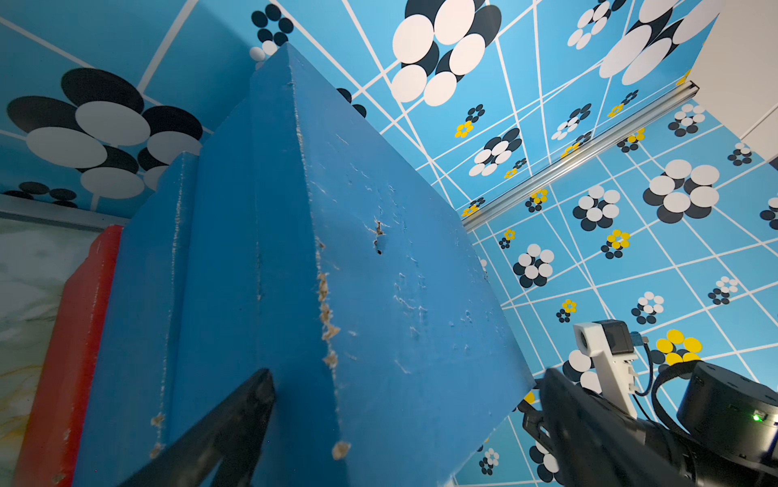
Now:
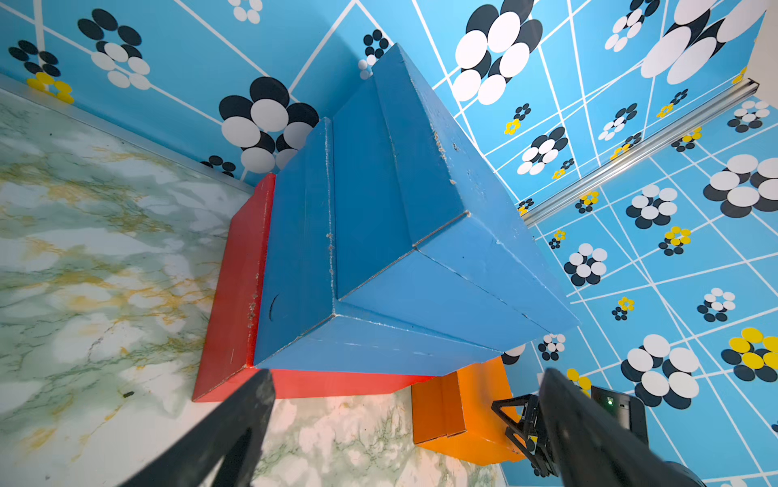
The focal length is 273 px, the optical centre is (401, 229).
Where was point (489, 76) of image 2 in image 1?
[436, 73]
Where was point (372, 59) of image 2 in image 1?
[271, 46]
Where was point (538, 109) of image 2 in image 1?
[493, 110]
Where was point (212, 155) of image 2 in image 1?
[25, 181]
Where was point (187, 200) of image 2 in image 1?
out of view
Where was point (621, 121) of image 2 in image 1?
[575, 121]
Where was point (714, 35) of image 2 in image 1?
[670, 36]
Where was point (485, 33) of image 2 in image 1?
[431, 19]
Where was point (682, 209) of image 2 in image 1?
[623, 212]
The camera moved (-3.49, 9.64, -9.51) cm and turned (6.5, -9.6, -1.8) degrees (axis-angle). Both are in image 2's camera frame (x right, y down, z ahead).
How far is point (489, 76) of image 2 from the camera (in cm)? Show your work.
In image 1: (436, 73)
Lens distortion: small, but non-square pixels can throw off triangulation
Estimated depth ≈ 49.4 cm
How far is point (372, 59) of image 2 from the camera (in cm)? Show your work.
In image 1: (271, 46)
Lens distortion: small, but non-square pixels can throw off triangulation
Estimated depth ≈ 41.8 cm
